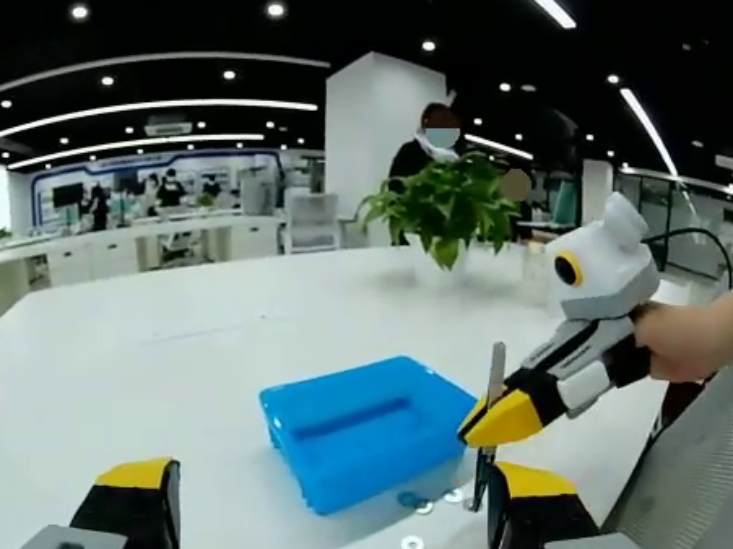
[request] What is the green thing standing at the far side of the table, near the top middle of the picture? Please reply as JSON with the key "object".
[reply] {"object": "potted plant"}
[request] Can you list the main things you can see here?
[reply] I can see a blue plastic bin, a leafy potted plant, small round metal pieces, a slim metal tool, yellow-tipped grippers, a white table, a chair and some people.
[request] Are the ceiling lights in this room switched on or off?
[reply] The ceiling lights are switched on.
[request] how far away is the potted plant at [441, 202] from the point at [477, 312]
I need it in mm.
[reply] 247 millimetres
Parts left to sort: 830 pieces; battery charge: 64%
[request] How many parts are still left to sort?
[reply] There are 830 pieces left to sort.
